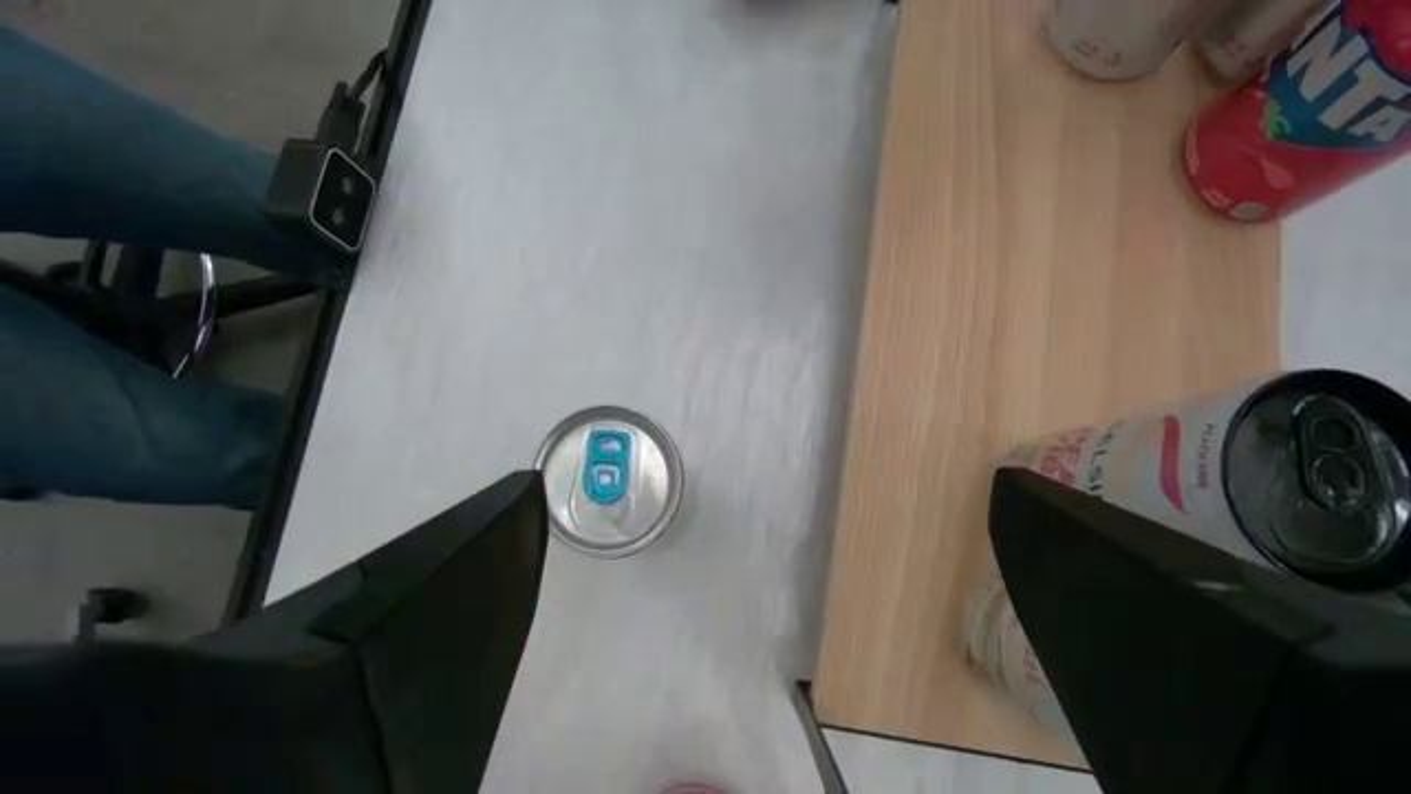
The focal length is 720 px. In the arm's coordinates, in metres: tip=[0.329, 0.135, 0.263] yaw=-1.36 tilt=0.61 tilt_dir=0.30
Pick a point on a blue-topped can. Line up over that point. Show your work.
Blue-topped can: pixel (609, 459)
Going straight down, the gripper lands at: (758, 559)
Offset right in the picture ≈ -0.051 m
Offset up in the picture ≈ 0.029 m
Picture right, in the arm's axes = (cos(yaw), sin(yaw)) = (cos(-1.36), sin(-1.36)) = (0.209, -0.978)
Picture up, in the arm's axes = (-sin(yaw), cos(yaw)) = (0.978, 0.209)
Move = offset right · picture right + offset up · picture up = -0.051 · (0.209, -0.978) + 0.029 · (0.978, 0.209) = (0.018, 0.056) m
Goal = tip + move = (0.329, 0.135) + (0.018, 0.056) = (0.347, 0.191) m
Length of the move = √(0.018² + 0.056²) = 0.059 m
Lined up already (within 0.02 m)? 0.059 ≥ 0.02, so no
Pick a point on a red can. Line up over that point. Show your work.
Red can: pixel (1306, 129)
Going straight down, the gripper lands at: (758, 559)
Offset right in the picture ≈ 0.217 m
Offset up in the picture ≈ 0.162 m
Picture right, in the arm's axes = (cos(yaw), sin(yaw)) = (cos(-1.36), sin(-1.36)) = (0.209, -0.978)
Picture up, in the arm's axes = (-sin(yaw), cos(yaw)) = (0.978, 0.209)
Move = offset right · picture right + offset up · picture up = 0.217 · (0.209, -0.978) + 0.162 · (0.978, 0.209) = (0.204, -0.178) m
Goal = tip + move = (0.329, 0.135) + (0.204, -0.178) = (0.533, -0.043) m
Length of the move = √(0.204² + (-0.178)²) = 0.271 m
Lined up already (within 0.02 m)? 0.271 ≥ 0.02, so no
